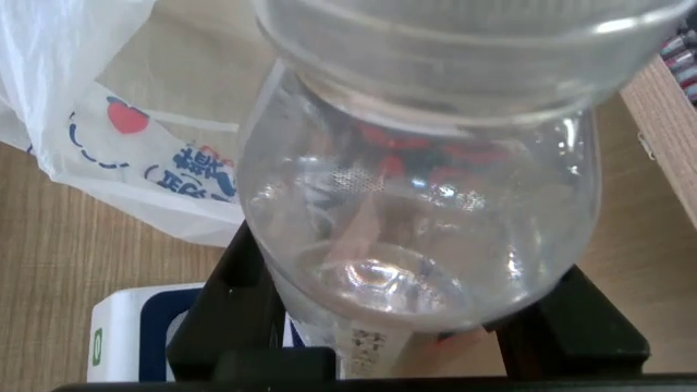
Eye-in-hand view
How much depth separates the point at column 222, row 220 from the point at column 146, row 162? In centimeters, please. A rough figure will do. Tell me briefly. Roughly 5 cm farther from the camera.
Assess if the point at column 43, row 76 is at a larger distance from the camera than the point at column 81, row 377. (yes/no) No
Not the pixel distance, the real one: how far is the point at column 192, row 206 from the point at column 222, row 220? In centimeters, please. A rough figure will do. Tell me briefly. The distance is about 2 cm.
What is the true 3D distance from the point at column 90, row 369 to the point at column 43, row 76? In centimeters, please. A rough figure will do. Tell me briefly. Looks like 16 cm.
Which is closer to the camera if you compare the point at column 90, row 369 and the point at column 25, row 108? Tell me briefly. The point at column 25, row 108, I think.
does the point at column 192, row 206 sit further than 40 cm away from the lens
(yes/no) No
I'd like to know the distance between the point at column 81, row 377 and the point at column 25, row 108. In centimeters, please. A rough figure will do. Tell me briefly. I'd say 15 cm.
